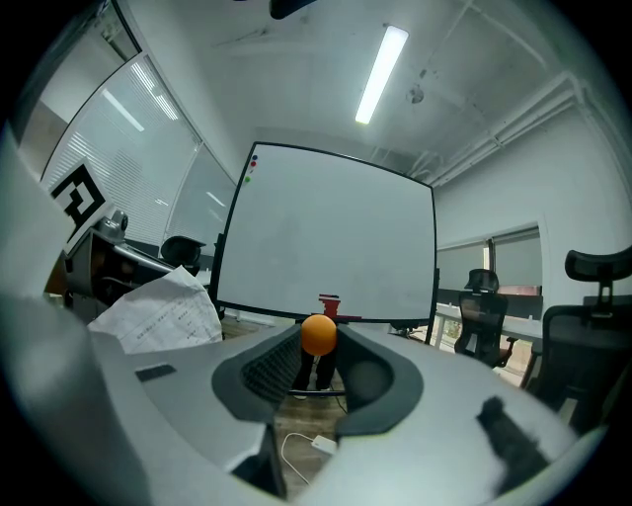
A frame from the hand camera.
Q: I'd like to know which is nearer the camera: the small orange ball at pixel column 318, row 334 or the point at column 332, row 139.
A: the small orange ball at pixel column 318, row 334
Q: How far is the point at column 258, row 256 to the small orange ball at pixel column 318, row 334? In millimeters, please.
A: ~621 mm
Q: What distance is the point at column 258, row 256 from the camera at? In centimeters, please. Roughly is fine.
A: ~66 cm
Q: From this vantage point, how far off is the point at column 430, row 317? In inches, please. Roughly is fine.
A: ~29 in
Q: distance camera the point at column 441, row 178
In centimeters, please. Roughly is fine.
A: ~201 cm
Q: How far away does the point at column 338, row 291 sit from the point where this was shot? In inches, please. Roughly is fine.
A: ~27 in
